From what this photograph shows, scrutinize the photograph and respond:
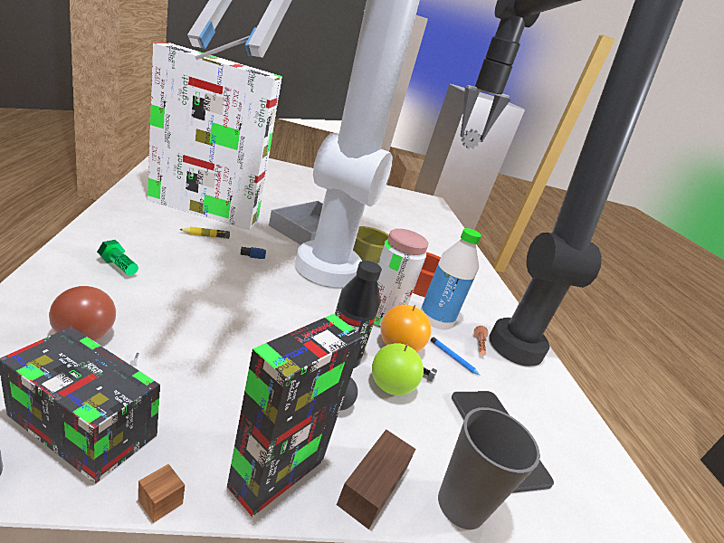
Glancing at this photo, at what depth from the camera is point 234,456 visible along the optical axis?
395 millimetres

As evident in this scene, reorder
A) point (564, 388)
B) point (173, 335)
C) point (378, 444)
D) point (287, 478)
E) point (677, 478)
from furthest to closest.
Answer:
point (677, 478) > point (564, 388) > point (173, 335) > point (378, 444) > point (287, 478)

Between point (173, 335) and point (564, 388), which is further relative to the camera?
point (564, 388)

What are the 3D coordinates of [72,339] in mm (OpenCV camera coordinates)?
(-281, 66, 430)

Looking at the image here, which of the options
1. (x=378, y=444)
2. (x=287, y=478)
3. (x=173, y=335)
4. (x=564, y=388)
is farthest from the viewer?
(x=564, y=388)

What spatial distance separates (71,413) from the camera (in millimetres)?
363

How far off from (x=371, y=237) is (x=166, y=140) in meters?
0.439

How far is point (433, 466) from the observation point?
0.502 m

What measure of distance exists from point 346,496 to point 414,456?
0.115 metres

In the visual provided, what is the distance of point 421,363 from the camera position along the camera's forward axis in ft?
1.882

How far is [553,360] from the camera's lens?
30.14 inches

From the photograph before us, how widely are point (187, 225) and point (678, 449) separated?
1.897 meters

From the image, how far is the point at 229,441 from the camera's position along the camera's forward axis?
462 millimetres

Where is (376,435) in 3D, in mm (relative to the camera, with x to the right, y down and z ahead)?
(16, 193, 519)

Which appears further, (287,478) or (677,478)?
(677,478)

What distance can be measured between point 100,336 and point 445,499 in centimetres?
42.4

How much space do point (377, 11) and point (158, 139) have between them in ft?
1.564

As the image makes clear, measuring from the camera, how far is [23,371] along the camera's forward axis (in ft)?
1.262

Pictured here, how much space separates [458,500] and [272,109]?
0.693 meters

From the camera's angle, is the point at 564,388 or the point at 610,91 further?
the point at 564,388

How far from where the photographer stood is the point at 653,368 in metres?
2.165

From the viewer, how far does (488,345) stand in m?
0.753

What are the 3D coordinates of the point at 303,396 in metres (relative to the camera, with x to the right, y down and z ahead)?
(-0.047, 0.101, 0.358)
